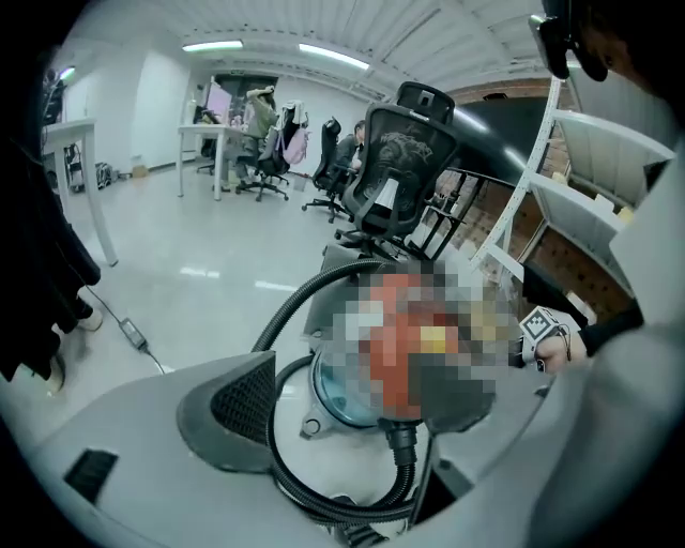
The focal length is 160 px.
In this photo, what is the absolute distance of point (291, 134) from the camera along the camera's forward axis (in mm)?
1434

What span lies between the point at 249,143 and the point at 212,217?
3.276ft

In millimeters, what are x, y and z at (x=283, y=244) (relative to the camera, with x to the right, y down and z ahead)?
(-454, -213, 1155)

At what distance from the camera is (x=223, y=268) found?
30.53 inches

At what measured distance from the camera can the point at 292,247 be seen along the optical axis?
1.159 m

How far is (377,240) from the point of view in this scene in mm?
1620

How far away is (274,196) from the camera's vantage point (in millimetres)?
2027

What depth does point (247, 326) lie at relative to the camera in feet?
1.932

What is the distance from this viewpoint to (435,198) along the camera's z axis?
4.281ft

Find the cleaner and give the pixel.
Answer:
(344, 396)

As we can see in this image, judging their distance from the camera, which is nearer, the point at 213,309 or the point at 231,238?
the point at 213,309

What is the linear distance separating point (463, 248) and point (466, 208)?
0.441m

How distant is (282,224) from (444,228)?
5.736ft

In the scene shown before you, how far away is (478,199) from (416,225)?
1.048 meters

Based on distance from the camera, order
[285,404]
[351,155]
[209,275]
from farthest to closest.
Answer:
[351,155] > [209,275] > [285,404]

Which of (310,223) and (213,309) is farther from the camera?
(310,223)

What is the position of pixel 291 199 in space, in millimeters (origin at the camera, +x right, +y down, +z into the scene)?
(-740, -1042, 2118)

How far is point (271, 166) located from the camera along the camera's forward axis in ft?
5.234
